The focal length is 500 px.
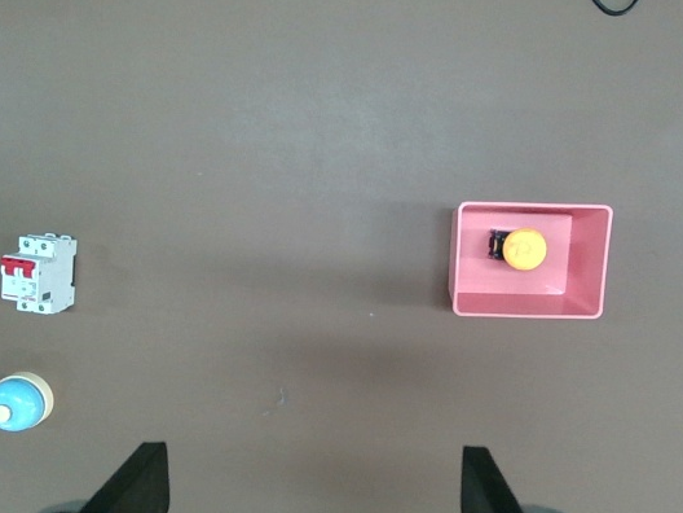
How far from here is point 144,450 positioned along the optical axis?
0.141 meters

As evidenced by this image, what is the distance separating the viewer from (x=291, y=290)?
551mm

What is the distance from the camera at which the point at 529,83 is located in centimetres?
51.5

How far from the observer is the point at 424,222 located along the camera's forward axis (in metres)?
0.537

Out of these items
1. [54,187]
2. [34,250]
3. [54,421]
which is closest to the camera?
[34,250]

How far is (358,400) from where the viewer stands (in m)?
0.565

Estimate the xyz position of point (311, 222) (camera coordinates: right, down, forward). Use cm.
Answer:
(-3.2, -3.6, 54.1)

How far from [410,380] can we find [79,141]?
44.2 centimetres

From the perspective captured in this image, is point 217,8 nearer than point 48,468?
Yes

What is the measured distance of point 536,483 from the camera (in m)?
0.571

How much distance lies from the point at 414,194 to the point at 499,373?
223 millimetres

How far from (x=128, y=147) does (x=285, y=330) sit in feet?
0.844

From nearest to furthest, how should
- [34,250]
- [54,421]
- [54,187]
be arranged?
[34,250] < [54,187] < [54,421]

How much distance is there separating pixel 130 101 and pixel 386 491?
0.519 meters

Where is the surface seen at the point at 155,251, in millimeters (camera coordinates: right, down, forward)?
(-203, -5, 550)

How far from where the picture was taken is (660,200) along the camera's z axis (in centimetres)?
52.6

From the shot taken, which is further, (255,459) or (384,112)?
(255,459)

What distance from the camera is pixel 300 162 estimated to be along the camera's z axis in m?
0.533

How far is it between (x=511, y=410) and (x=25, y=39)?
0.655 metres

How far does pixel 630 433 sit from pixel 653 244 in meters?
0.219

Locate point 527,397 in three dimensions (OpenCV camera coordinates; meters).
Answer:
(0.211, 0.160, 0.558)

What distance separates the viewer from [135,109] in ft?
1.745

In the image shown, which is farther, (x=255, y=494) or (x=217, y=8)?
(x=255, y=494)
